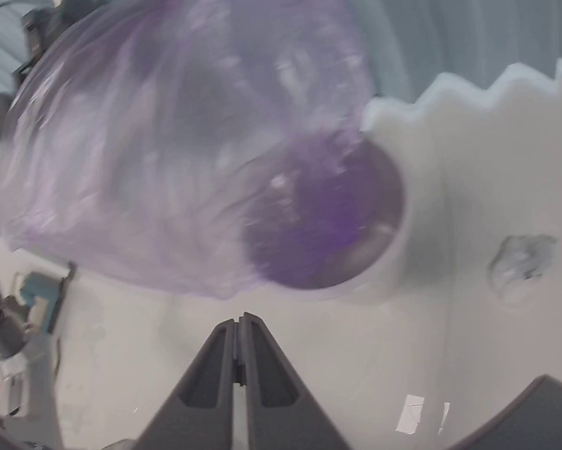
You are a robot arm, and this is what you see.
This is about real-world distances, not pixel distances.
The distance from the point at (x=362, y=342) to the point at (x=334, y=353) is 0.06 metres.
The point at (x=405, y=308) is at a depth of 0.35 metres.
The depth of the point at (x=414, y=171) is 0.43 metres.
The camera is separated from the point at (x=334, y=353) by 0.38 metres.
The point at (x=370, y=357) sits 0.34 metres from the camera.
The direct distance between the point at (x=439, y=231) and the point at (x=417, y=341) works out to 0.19 metres.
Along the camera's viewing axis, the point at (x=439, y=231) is 0.37 metres out.
